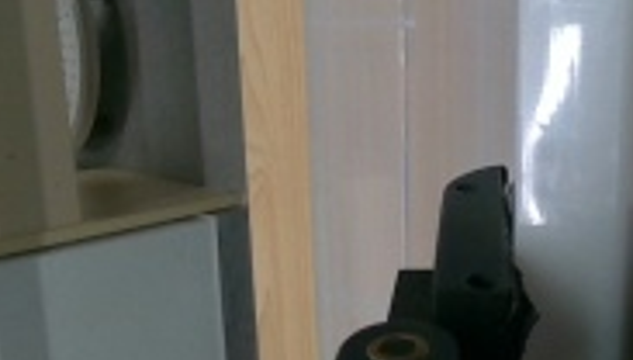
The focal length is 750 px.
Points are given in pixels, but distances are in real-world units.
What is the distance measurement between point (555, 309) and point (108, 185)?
6.069 feet

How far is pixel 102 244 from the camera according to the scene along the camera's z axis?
4.800ft

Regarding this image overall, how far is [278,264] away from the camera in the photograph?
517 mm

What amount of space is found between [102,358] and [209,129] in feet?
1.666

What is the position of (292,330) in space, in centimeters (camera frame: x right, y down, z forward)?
(-1.4, 10.1, 51.7)

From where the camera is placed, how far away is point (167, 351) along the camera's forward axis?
1.561 meters

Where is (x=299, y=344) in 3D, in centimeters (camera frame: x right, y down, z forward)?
(-0.9, 10.9, 51.2)

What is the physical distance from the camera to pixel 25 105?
1394 millimetres

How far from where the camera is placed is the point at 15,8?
1.368 metres

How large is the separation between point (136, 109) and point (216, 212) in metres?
0.456

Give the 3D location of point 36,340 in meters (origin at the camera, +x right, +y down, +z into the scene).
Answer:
(-0.464, 0.275, 1.412)

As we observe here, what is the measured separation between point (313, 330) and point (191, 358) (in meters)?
1.158

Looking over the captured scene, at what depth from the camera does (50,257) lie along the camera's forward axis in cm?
141.2

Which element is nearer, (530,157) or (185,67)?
(530,157)

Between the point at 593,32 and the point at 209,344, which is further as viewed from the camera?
the point at 209,344

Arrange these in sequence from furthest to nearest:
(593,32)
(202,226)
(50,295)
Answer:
(202,226), (50,295), (593,32)

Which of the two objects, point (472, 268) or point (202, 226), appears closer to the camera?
point (472, 268)

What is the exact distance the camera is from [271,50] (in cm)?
48.8

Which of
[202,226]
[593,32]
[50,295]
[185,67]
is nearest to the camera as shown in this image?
[593,32]

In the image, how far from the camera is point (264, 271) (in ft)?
1.741

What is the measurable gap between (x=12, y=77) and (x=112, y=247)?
334mm

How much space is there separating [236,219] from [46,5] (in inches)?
20.53

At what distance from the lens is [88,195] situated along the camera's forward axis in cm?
175.8
